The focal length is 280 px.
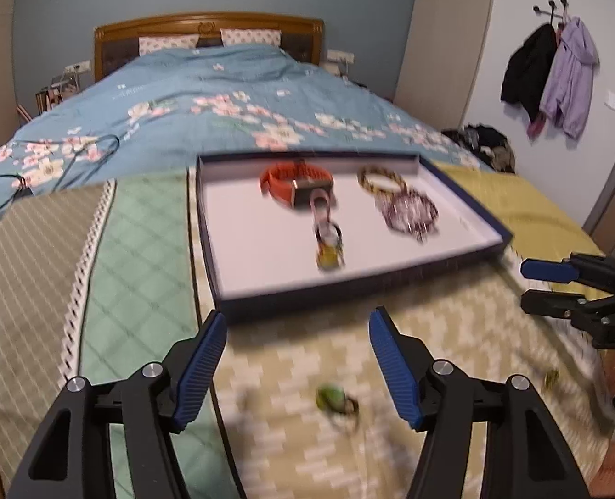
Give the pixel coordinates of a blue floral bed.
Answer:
(226,97)

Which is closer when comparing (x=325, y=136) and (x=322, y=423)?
(x=322, y=423)

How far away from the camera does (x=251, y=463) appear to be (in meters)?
0.105

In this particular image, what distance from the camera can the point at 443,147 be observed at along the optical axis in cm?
81.9

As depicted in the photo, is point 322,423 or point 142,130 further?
point 142,130

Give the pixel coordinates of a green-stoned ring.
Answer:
(334,400)

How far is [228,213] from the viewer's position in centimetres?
24.3

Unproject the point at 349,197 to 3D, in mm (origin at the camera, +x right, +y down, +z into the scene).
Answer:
(45, -55, 294)

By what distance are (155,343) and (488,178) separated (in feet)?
1.775

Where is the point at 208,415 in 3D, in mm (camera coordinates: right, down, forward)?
(-49, 85, 119)

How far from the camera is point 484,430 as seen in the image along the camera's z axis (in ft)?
0.411

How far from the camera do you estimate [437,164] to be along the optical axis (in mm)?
403

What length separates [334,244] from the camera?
23.4cm

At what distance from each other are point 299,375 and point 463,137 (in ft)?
6.073

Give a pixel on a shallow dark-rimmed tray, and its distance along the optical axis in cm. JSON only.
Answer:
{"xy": [359, 287], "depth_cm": 18.1}

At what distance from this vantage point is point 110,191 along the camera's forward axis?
0.791ft

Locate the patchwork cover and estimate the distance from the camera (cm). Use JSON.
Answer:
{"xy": [134, 267], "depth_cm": 18.1}

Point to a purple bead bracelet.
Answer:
[410, 214]

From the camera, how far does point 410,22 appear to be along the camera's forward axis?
1856mm

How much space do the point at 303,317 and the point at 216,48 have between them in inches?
77.34

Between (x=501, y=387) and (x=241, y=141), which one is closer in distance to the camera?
(x=501, y=387)

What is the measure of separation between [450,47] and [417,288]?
2353 mm

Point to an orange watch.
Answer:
(295, 180)
